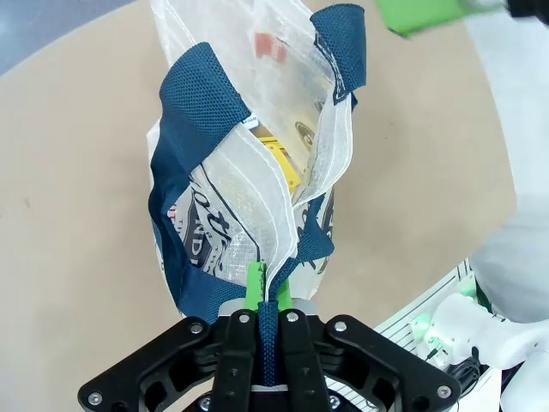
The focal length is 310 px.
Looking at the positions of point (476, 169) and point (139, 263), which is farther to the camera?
point (476, 169)

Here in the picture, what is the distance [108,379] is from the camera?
0.257ft

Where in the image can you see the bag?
[258,146]

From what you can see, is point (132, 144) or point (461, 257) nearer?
point (132, 144)

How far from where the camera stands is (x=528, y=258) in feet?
2.157

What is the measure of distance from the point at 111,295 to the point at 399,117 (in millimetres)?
509

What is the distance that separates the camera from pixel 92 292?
0.344 meters

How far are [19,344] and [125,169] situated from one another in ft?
0.978

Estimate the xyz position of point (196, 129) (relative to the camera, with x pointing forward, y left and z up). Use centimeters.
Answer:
(13.8, 3.3, 3.9)

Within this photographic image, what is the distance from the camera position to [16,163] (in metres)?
0.306

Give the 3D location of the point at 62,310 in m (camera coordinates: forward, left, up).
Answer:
(0.330, 0.268, -0.127)

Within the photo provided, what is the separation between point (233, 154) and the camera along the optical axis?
0.460 ft

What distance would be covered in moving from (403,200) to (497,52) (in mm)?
467

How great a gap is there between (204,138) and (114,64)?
0.305 m

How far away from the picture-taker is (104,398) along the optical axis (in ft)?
0.229

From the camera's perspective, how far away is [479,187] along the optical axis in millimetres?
545

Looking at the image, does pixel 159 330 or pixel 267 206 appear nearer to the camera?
pixel 267 206

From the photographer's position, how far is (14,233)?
12.12 inches
